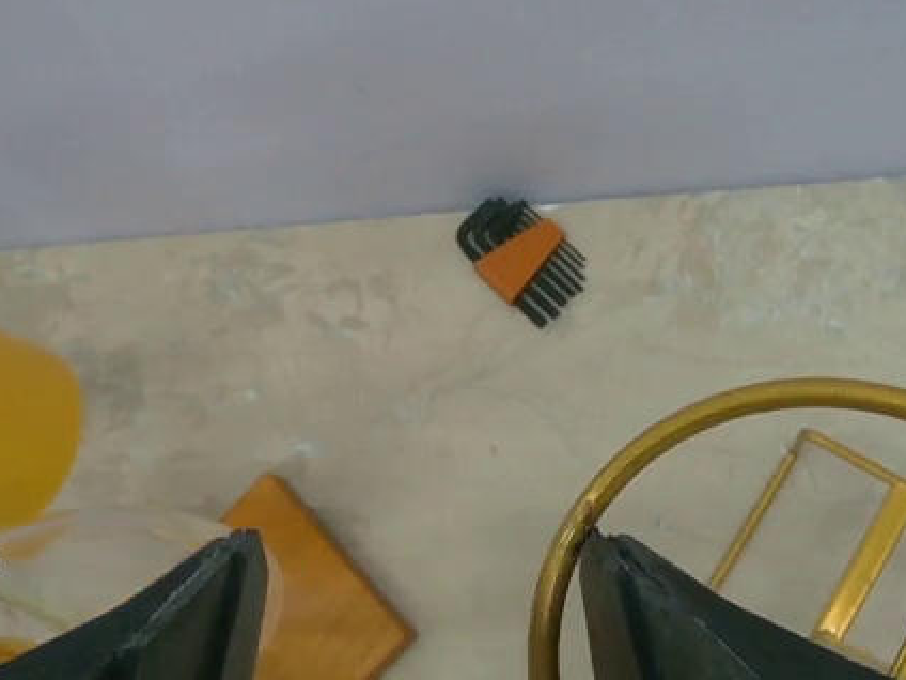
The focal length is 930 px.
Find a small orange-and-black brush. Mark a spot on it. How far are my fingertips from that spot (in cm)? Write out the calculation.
Where the fingertips would meet: at (426, 515), depth ≈ 14.8 cm
Small orange-and-black brush: at (518, 251), depth ≈ 51.1 cm
Ahead = object depth − fingertip depth = 51.1 − 14.8 = 36.3 cm
Right of the fingertips ≈ 4.6 cm
Down from the fingertips ≈ -8.1 cm
Straight-line distance = √(ahead² + right² + down²) = √(36.3² + 4.6² + (-8.1)²) = 37.5 cm
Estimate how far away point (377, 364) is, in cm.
52.7
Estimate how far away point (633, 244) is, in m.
0.501
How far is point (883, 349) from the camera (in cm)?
44.6
